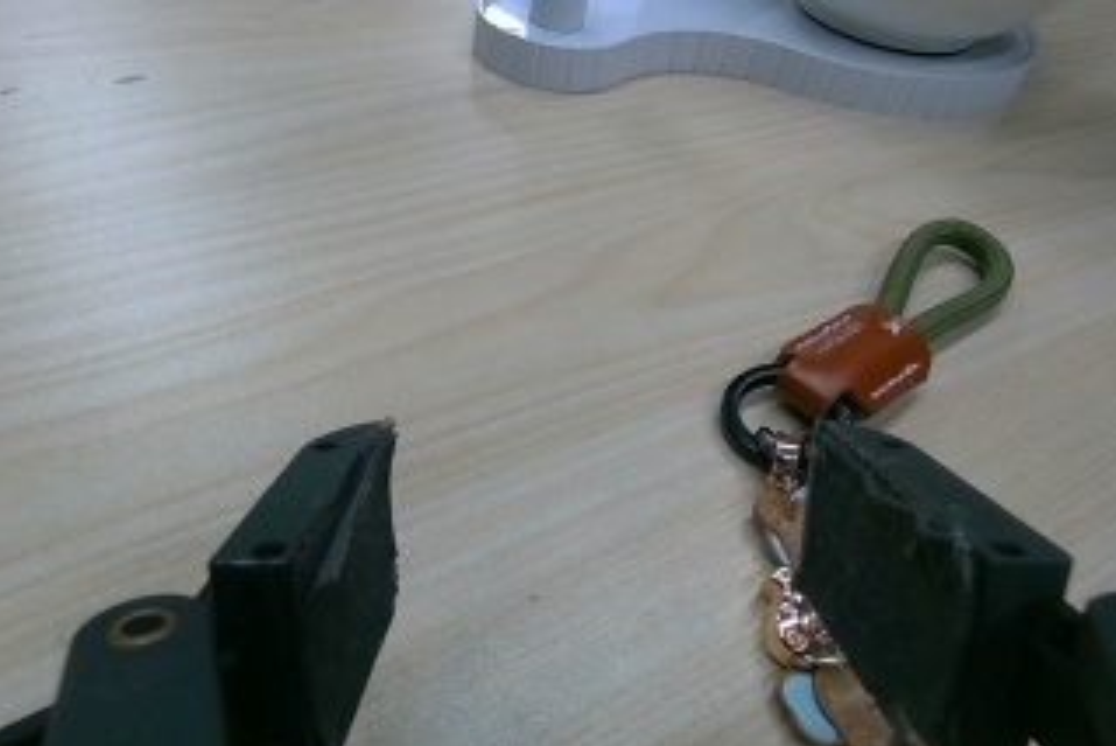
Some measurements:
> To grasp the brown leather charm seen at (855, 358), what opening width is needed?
23 millimeters
